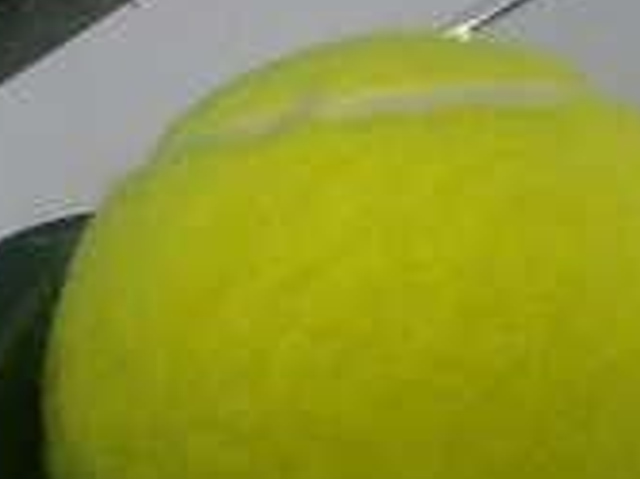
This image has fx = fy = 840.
the point at <193, 350> camera range (cm) = 6.4
the point at <362, 350> camera distance (cm) = 6.2
the point at <454, 373> distance from lens (cm) = 6.1
the point at <5, 139> vs the point at <569, 362> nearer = point at <569, 362>
the point at <235, 17> distance to camera (cm) = 24.3
depth reading for the point at <201, 59> (cm) = 24.0
distance from the point at <569, 362> to the point at <193, 350> (cm) = 2.9
